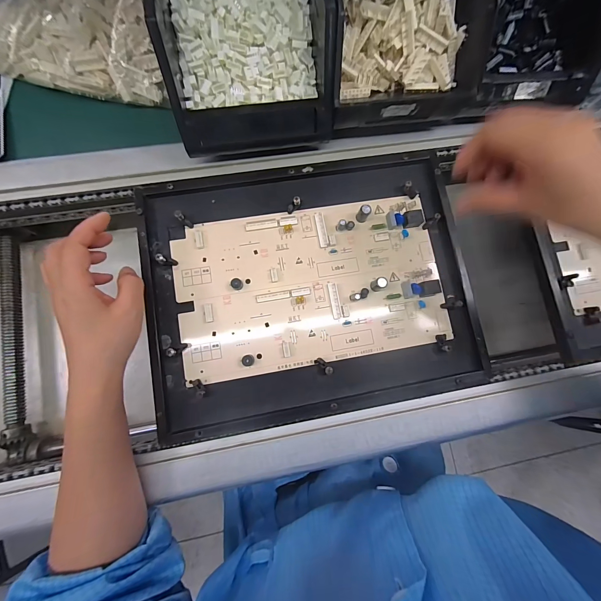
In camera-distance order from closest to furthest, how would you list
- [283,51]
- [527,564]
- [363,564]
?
[527,564] → [363,564] → [283,51]

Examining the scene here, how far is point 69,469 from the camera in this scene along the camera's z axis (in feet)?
0.792

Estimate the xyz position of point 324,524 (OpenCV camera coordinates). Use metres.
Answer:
(0.022, 0.201, 0.272)

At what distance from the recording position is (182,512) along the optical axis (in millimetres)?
939

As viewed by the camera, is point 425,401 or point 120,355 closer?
point 120,355

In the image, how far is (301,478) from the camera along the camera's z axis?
40.4 centimetres

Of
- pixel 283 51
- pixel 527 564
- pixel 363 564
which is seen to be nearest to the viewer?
pixel 527 564

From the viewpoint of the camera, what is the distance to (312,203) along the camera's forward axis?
1.138ft

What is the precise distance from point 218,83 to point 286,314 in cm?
24.6

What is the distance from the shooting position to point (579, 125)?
0.596 feet

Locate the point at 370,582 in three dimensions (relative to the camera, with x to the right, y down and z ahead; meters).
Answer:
(0.048, 0.193, 0.207)

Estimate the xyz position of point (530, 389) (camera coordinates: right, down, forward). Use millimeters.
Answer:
(253, 98, 329)

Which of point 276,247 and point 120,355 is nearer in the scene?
point 120,355

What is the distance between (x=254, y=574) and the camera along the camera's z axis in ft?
0.824

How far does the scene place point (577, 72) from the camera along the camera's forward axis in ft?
1.060

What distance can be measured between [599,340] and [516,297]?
12.8cm

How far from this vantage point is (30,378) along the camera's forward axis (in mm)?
385

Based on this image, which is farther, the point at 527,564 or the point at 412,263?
the point at 412,263

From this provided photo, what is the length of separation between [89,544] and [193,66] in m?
0.427

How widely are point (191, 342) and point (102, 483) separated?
133 millimetres

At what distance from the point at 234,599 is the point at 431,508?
0.171 meters

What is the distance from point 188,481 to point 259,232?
0.262 metres

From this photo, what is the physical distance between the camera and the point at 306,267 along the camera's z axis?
1.101 feet
